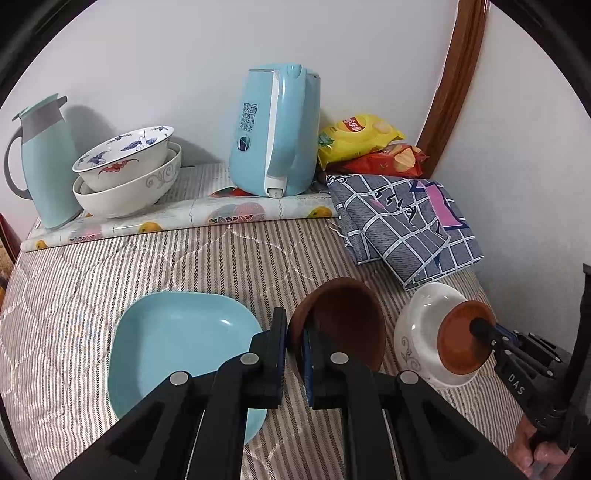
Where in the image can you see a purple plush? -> I can't see the purple plush here.
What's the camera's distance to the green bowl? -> I can't tell, because I don't see any green bowl.
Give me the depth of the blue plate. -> The depth is 0.184 metres.
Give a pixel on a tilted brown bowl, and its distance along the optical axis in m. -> (344, 325), 0.139 metres
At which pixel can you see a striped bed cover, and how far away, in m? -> (111, 266), 0.232 metres
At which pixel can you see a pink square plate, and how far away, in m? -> I don't see any pink square plate in this image.
